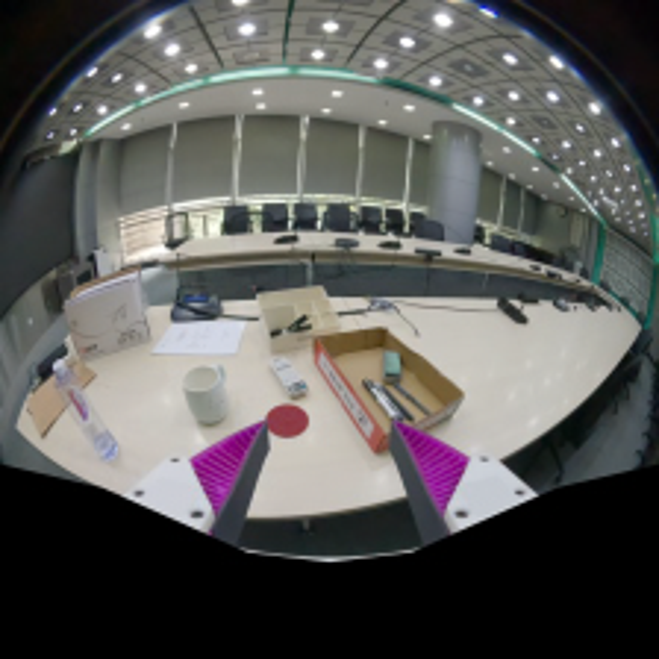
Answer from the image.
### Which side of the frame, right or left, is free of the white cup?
right

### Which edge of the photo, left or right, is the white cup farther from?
right

